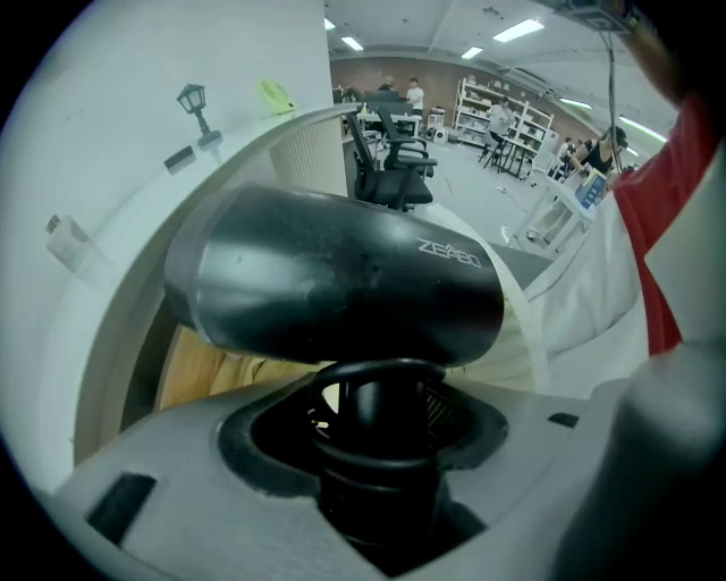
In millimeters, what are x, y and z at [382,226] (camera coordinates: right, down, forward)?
(10, -31, 81)

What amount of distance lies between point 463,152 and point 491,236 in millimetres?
3539

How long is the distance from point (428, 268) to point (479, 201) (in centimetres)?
274.8

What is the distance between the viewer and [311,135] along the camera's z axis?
1.488ft

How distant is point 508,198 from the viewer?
2.075m

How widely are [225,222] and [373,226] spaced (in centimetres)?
6.9

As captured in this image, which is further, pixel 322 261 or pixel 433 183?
pixel 433 183

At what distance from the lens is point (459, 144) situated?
3.787 m

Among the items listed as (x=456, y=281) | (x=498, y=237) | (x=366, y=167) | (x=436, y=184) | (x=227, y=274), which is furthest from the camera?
(x=436, y=184)

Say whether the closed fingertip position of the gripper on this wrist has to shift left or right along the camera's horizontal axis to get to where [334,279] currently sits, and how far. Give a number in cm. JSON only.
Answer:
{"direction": "left", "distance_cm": 2.0}

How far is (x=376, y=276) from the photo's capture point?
77 millimetres

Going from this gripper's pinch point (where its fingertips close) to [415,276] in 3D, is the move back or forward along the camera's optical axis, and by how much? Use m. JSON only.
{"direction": "back", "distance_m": 0.031}

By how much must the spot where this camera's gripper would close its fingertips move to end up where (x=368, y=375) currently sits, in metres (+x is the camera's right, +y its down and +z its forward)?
(-0.006, -0.012, -0.033)

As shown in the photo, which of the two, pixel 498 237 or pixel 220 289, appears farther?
pixel 498 237

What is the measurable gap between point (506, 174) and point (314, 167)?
14.718 feet

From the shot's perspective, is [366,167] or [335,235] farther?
[366,167]

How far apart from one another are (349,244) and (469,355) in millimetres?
103

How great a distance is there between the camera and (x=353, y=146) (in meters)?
1.220

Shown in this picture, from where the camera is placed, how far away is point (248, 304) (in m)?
0.066

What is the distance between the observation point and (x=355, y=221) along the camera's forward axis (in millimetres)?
77

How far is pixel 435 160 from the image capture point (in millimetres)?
896

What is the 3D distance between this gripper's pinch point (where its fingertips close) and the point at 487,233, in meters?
2.152

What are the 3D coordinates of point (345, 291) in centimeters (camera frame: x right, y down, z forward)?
(-0.6, 0.1, 6.1)

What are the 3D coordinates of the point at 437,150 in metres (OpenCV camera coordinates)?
(1.784, -3.359, 3.275)

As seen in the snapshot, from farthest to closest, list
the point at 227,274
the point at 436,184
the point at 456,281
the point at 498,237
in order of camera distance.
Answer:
the point at 436,184, the point at 498,237, the point at 456,281, the point at 227,274

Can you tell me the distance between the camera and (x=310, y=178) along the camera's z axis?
1.925 feet

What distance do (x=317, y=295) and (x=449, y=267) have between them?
0.069m
